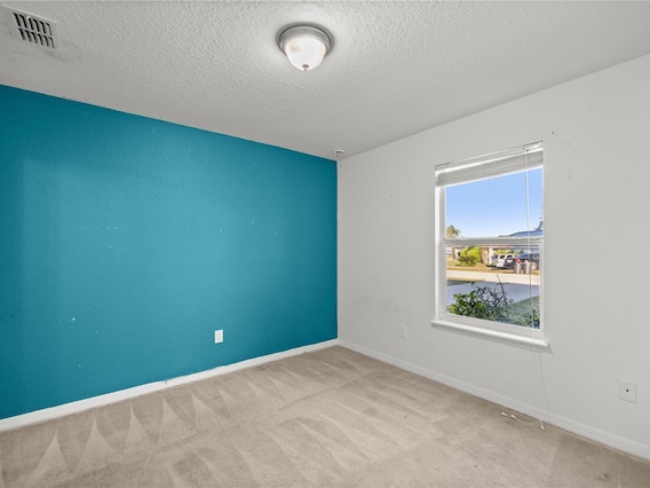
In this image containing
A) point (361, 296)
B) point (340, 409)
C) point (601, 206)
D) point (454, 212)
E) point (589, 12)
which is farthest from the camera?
point (361, 296)

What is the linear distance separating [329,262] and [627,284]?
115 inches

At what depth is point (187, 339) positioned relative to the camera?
124 inches

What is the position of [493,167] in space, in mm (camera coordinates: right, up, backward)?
(1444, 649, -2735)

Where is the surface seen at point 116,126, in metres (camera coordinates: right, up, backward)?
(-1.78, 1.00, -2.79)

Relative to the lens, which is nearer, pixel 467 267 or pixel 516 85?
pixel 516 85

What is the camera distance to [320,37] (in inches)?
69.6

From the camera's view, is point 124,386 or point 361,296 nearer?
point 124,386

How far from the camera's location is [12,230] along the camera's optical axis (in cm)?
240

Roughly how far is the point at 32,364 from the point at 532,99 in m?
4.28

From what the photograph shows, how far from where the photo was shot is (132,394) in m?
2.82

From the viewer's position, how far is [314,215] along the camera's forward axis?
4105 mm

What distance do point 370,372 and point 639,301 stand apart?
7.35ft

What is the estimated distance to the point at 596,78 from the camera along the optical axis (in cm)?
214

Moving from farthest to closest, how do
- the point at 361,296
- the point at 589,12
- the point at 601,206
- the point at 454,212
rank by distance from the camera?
the point at 361,296 → the point at 454,212 → the point at 601,206 → the point at 589,12

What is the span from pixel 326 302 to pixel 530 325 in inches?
91.9

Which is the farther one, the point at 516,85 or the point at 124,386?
the point at 124,386

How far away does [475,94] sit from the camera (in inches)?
96.9

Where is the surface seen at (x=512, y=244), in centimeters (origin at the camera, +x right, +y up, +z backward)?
(156, -1, -266)

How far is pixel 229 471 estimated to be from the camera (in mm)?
1899

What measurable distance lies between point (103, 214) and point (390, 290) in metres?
2.85

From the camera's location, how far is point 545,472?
185 cm

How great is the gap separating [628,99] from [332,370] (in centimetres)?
323
